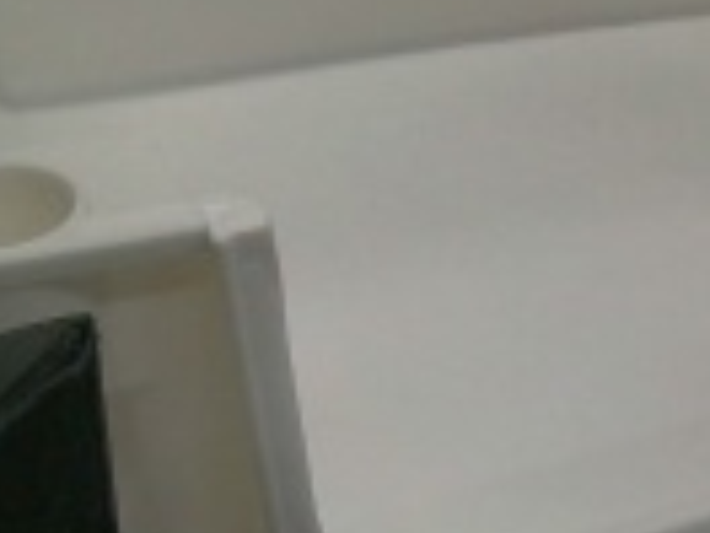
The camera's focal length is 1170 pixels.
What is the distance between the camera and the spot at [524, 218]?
10.5 in.
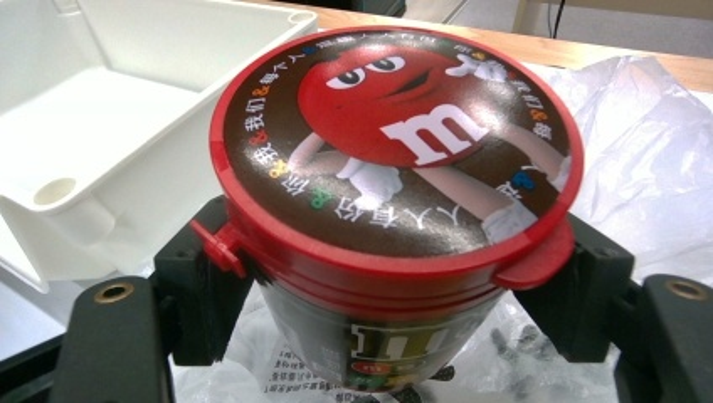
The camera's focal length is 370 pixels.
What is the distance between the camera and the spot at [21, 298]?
8.0 in.
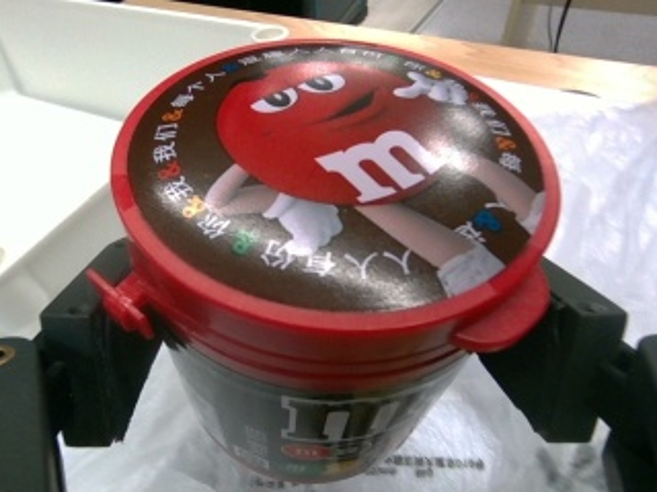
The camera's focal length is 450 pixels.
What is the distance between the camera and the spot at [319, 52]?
3.4 in.
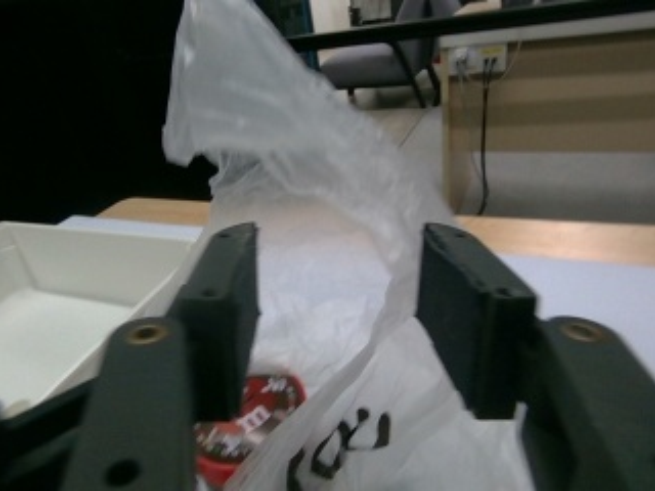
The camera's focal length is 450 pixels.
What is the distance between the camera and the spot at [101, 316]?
17.4 in.
